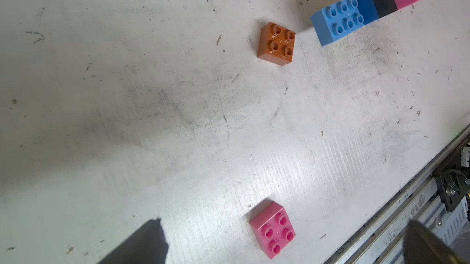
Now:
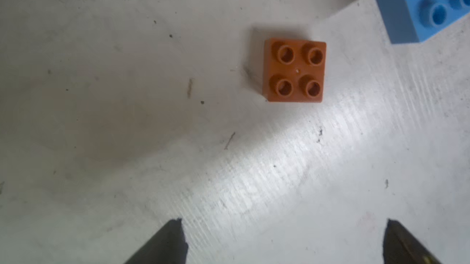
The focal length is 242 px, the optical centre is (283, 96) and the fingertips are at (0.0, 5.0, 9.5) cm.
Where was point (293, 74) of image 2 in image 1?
[279, 42]
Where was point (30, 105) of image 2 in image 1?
[126, 21]
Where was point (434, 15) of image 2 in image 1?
[338, 29]
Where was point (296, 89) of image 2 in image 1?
[280, 49]
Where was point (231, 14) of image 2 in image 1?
[246, 9]
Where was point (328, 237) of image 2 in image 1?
[286, 162]
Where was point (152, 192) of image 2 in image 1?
[183, 98]
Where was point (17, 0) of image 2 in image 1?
out of view
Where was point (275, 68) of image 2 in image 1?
[270, 36]
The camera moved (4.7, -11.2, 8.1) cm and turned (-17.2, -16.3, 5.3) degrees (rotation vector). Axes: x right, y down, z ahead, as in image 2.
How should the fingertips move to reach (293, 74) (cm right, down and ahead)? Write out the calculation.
Same point in image 1: (279, 42)
Lens distortion: small
Without the rotation = (279, 42) rotated by (17.2, 16.3, -5.3) degrees = (344, -49)
Shift in y = -49 − 74 = -123 px
Pixels from centre = -49 − 96 = -145 px
Depth = (focal length × move down − pixels from centre × move ahead) / shift = (242 × (-11.2) − (-145) × 8.1) / (-123) = (-2710.4 − (-1174.5)) / (-123) = -1535.9 / (-123) = 12.5 cm
Right of the camera = (x − centre x) × depth / focal length = (293 − 283) × 12.5 / 242 = 0.5 cm
Down from the camera = (y − centre y) × depth / focal length = (74 − 96) × 12.5 / 242 = -1.1 cm
Offset = (right, down, depth) − fingertips = (0.5, -1.1, 12.5) − (0.0, 5.0, 9.5) = (0.5, -6.1, 3.0) cm
Between the fingers? no
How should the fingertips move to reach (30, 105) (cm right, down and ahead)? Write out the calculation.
Same point in image 1: (126, 21)
Lens distortion: small
Without the rotation = (126, 21) rotated by (17.2, 16.3, -5.3) degrees = (188, -39)
Shift in x = 188 − 30 = 158 px
Pixels from centre = 188 − 283 = -95 px
Depth = (focal length × move right − pixels from centre × move ahead) / shift = (242 × 4.7 − (-95) × 8.1) / 158 = (1137.4 − (-769.5)) / 158 = 1906.9 / 158 = 12.1 cm
Right of the camera = (x − centre x) × depth / focal length = (30 − 283) × 12.1 / 242 = -12.6 cm
Down from the camera = (y − centre y) × depth / focal length = (105 − 96) × 12.1 / 242 = 0.4 cm
Offset = (right, down, depth) − fingertips = (-12.6, 0.4, 12.1) − (0.0, 5.0, 9.5) = (-12.6, -4.6, 2.6) cm
Between the fingers? no
